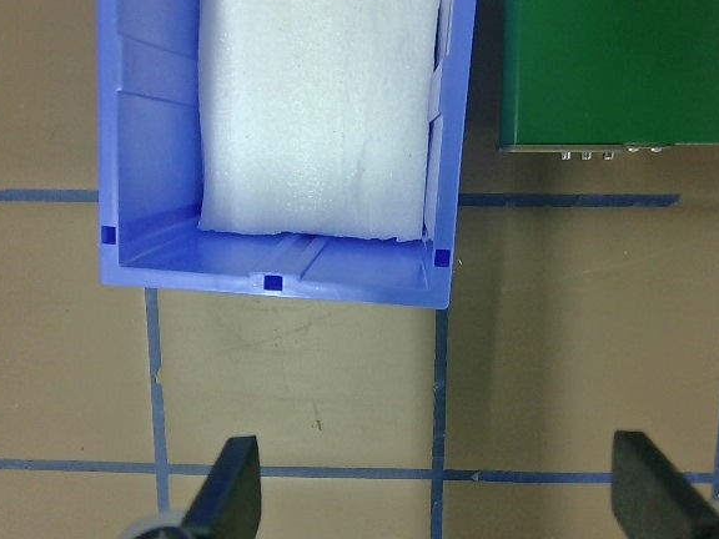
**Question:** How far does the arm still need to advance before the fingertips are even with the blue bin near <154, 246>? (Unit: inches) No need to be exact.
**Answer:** 8

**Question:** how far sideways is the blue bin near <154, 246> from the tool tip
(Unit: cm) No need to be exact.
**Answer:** 16 to the left

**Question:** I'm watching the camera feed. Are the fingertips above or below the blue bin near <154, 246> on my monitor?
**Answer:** below

